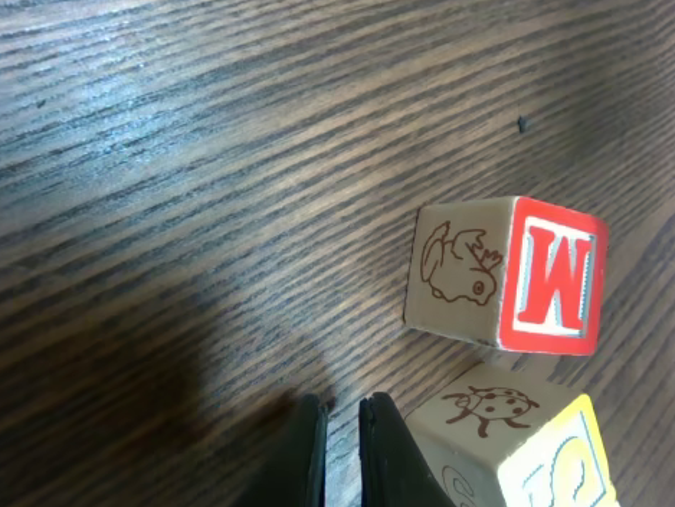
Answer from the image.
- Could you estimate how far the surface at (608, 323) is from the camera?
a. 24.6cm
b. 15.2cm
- b
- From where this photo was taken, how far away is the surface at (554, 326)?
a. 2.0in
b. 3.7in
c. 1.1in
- b
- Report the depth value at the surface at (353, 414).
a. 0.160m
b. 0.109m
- b
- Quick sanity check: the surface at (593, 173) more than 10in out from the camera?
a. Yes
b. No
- b
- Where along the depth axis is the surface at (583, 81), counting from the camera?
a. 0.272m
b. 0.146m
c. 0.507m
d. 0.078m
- b
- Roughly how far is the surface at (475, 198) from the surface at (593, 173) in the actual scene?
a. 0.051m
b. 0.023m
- a
